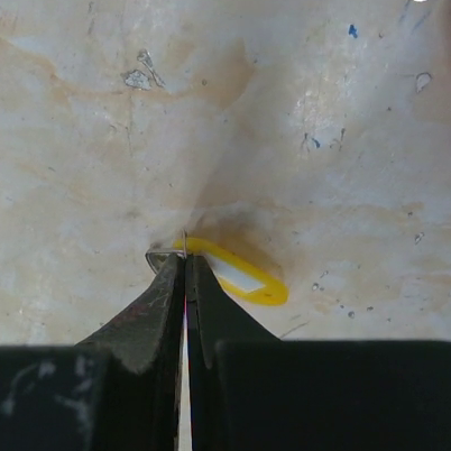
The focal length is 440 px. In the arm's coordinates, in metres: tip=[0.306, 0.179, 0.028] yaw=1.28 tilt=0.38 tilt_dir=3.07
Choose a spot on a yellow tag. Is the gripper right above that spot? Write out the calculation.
Yellow tag: pixel (242, 279)
Going straight down, the gripper lands at: (192, 236)
Offset right in the image ≈ 0.019 m
Offset up in the image ≈ -0.016 m
Image right, in the arm's axes = (cos(yaw), sin(yaw)) = (cos(1.28), sin(1.28)) = (0.287, 0.958)
Image up, in the arm's axes = (-sin(yaw), cos(yaw)) = (-0.958, 0.287)
Move = offset right · image right + offset up · image up = 0.019 · (0.287, 0.958) + (-0.016) · (-0.958, 0.287) = (0.021, 0.014) m
Goal = tip + move = (0.306, 0.179) + (0.021, 0.014) = (0.327, 0.193) m
Length of the move = √(0.021² + 0.014²) = 0.025 m
Lined up (within 0.02 m)? 0.025 ≥ 0.02, so no
